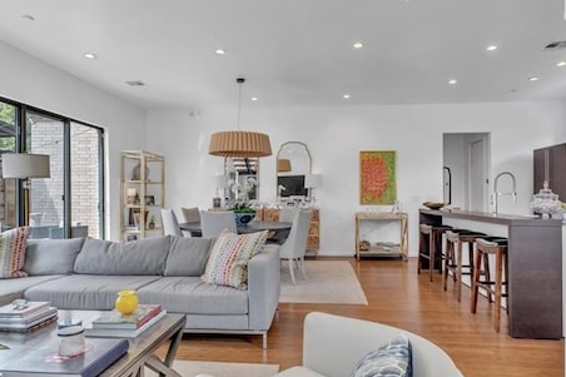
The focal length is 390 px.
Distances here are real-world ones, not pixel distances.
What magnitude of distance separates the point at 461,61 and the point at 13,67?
5.47m

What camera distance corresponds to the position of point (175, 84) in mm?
6107

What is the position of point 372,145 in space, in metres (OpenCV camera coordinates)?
(1.70, -0.80, 7.35)

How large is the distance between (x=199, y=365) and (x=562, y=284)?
2840 millimetres

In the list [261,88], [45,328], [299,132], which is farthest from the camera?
[299,132]

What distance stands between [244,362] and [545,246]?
2.49 m

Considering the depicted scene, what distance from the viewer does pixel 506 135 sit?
23.2ft

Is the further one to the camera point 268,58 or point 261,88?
point 261,88

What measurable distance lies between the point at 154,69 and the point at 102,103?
163 centimetres

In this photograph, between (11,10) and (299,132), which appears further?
(299,132)

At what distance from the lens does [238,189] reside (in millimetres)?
7120

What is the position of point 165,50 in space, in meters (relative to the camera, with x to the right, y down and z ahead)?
(-1.39, -1.63, 4.71)

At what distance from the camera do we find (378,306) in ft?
12.9

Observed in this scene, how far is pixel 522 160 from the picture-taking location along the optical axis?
23.1 feet

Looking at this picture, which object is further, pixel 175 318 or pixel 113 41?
pixel 113 41

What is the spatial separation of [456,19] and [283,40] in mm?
1754

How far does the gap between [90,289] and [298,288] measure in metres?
2.41

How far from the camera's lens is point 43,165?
14.1 ft

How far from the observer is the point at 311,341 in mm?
1622

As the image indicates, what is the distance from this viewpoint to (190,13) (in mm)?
3752

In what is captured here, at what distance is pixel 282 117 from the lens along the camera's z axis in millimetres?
7528

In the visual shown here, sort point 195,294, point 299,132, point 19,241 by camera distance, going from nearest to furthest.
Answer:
point 195,294 → point 19,241 → point 299,132

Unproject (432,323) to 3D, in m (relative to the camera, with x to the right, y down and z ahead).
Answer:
(1.33, 1.20, 3.37)
